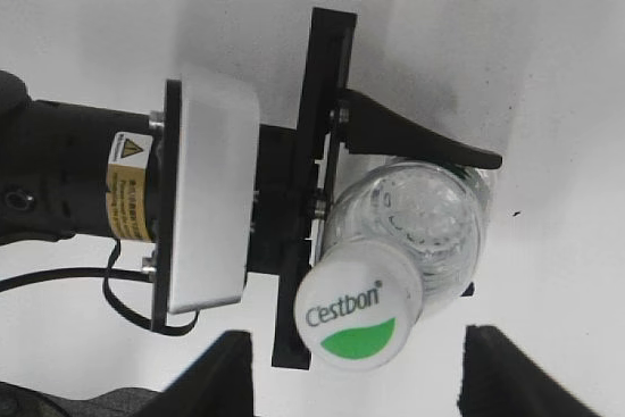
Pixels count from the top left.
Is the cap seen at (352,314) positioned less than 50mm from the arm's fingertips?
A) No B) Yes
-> B
